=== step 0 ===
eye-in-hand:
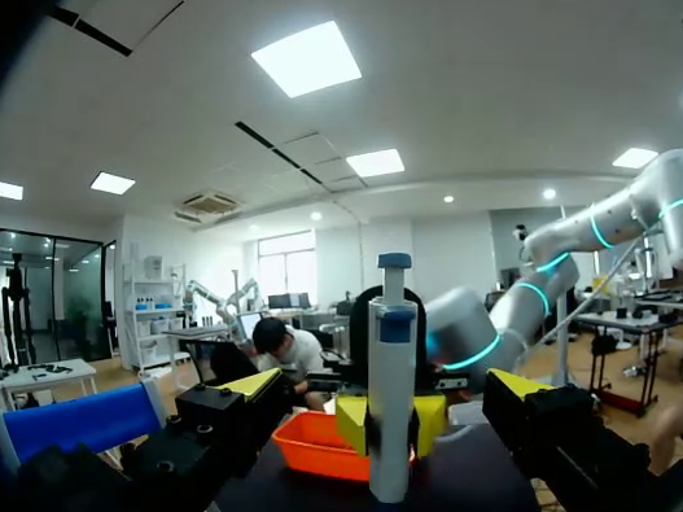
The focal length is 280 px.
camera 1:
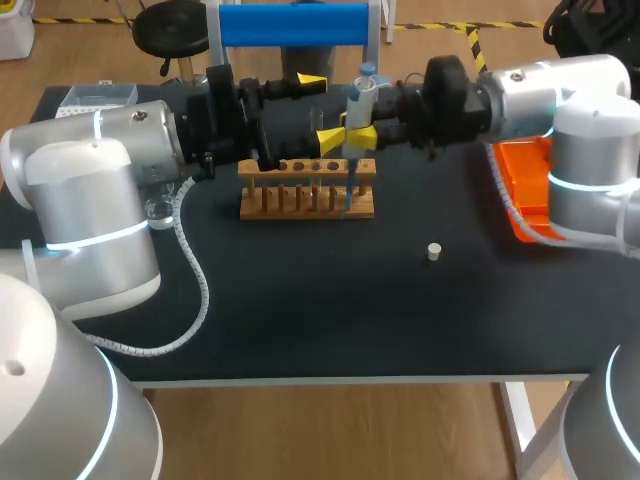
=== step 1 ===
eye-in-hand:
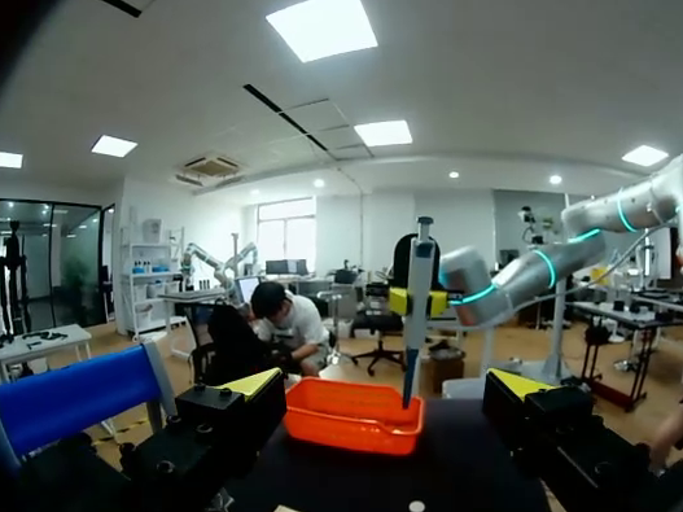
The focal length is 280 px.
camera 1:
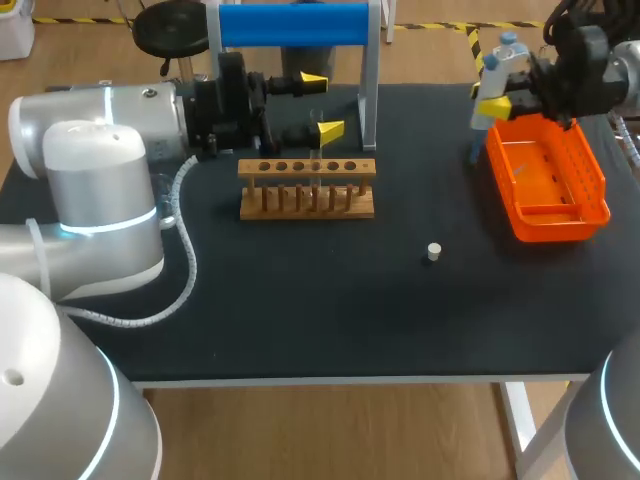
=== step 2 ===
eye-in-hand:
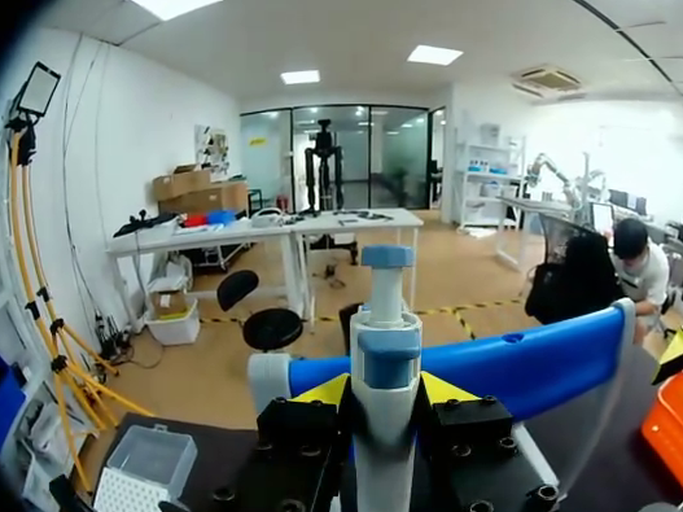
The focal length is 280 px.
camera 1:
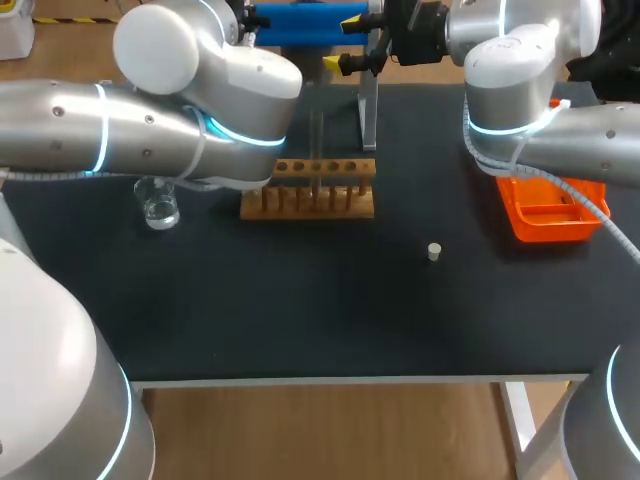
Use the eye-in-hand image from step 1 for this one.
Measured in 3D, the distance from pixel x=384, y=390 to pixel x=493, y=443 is 0.27 meters.
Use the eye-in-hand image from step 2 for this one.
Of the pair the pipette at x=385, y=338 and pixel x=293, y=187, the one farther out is pixel x=293, y=187.
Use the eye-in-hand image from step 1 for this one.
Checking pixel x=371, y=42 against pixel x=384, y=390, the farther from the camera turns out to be pixel x=371, y=42.
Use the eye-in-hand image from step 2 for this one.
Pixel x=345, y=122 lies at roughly 5.19 meters from the camera.
